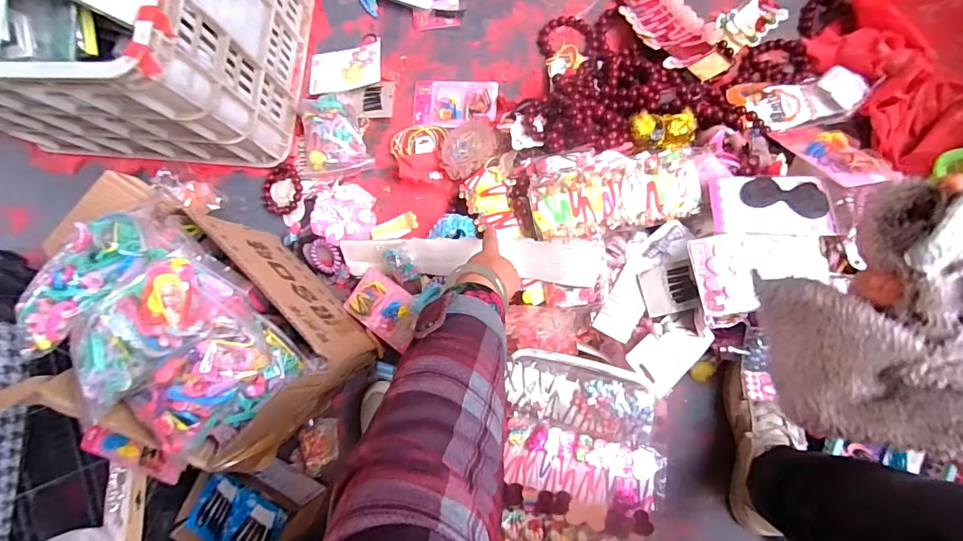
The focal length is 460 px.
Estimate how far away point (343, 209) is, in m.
0.695
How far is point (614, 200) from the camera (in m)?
0.605
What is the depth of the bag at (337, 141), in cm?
73.8
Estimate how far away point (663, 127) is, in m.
0.622
